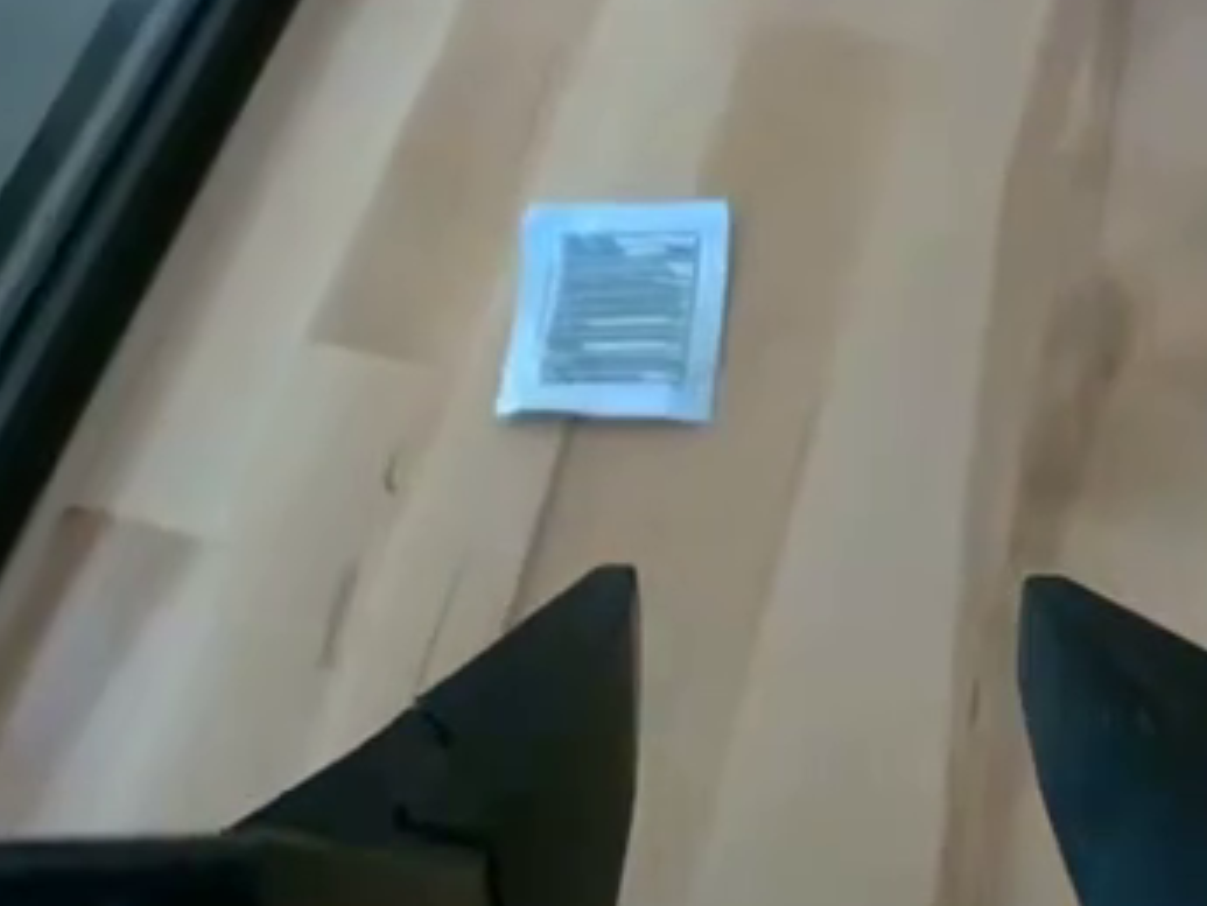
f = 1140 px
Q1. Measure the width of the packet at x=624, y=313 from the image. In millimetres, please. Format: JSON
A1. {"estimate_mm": 52}

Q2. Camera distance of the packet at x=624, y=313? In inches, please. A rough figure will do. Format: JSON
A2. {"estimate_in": 11}

